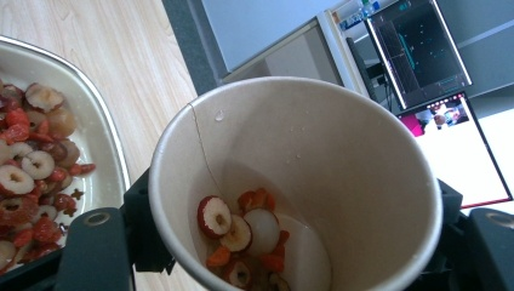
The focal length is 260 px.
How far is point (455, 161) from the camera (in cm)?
142.5
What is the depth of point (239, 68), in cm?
160.2
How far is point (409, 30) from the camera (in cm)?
145.7
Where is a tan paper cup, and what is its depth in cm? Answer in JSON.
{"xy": [287, 136], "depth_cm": 11.2}
